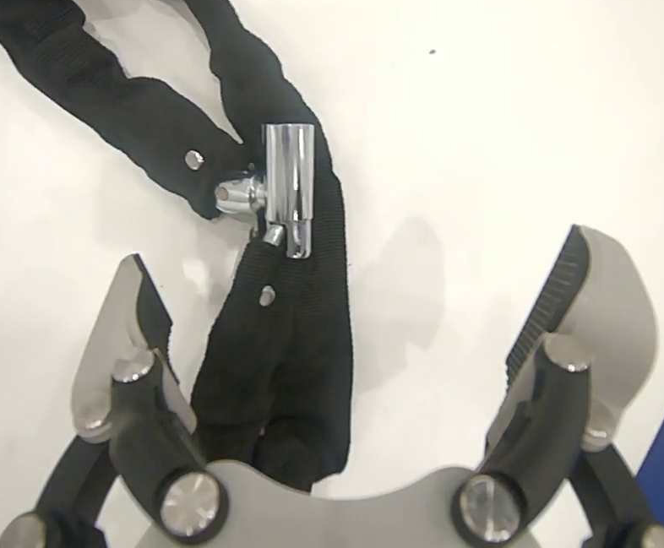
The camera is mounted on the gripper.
| the point at (x=82, y=501) camera depth | 8 cm |
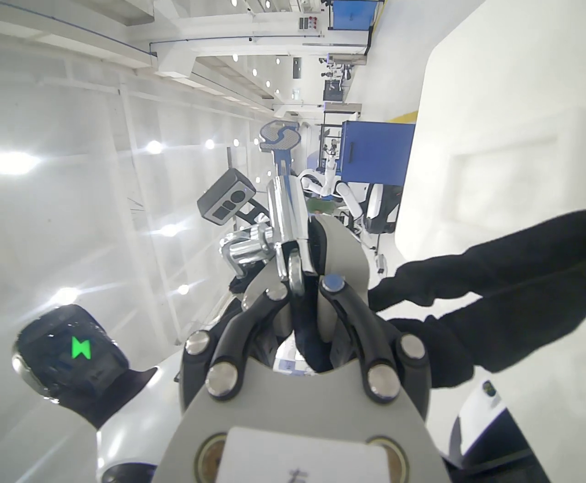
| the point at (x=447, y=75) camera depth | 50 cm |
